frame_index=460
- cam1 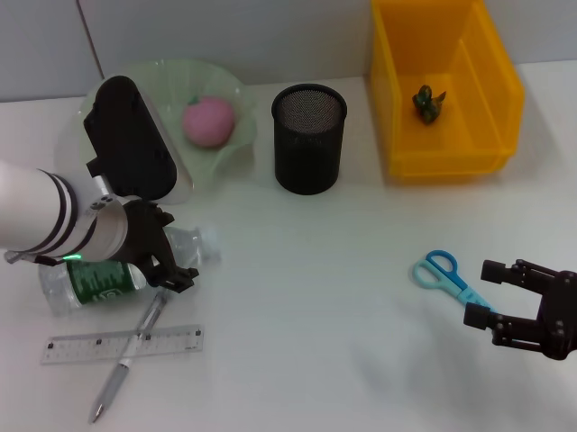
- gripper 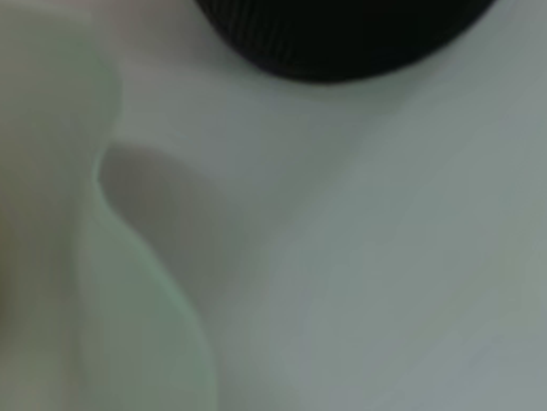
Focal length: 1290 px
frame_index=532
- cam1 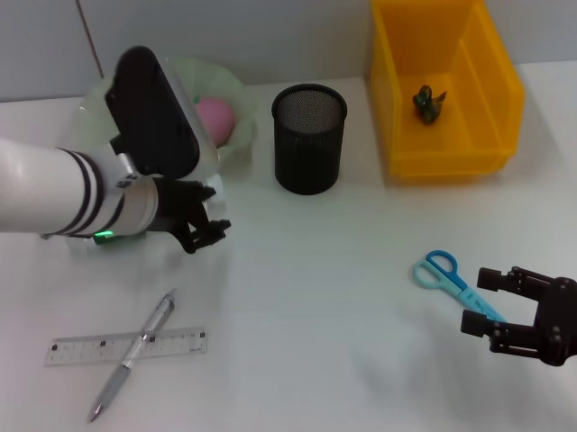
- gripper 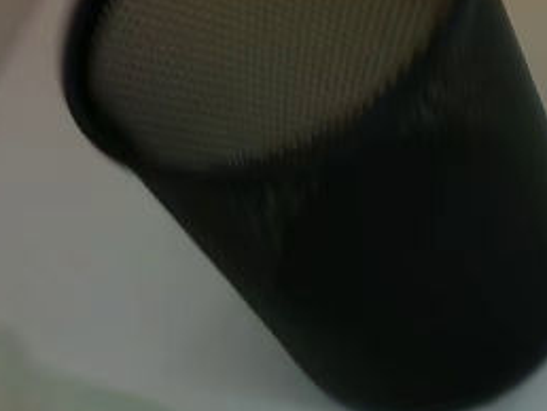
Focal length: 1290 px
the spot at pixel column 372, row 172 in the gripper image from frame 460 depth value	26.6 cm
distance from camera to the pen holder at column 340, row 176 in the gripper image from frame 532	21.7 cm
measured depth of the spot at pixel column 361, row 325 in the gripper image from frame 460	25.2 cm
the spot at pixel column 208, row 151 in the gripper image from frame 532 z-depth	27.5 cm
